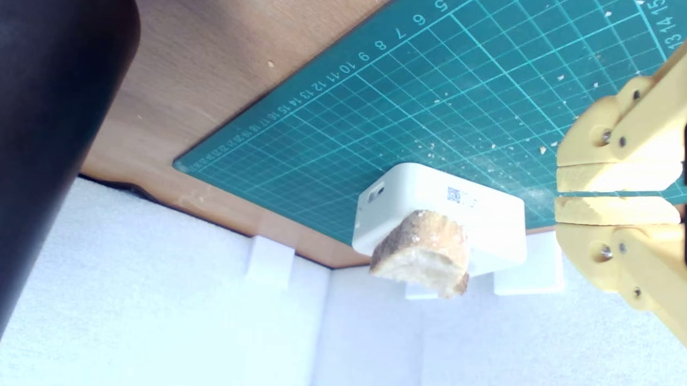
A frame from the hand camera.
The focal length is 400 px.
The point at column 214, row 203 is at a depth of 54.9 centimetres.
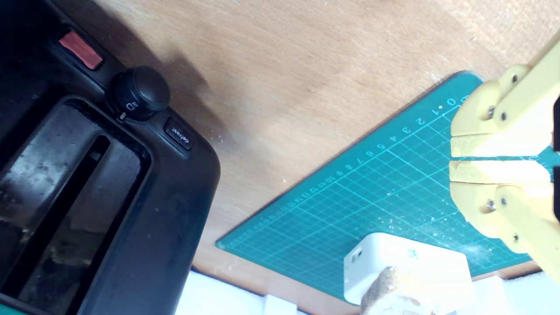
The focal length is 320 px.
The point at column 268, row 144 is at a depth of 34.7 centimetres.
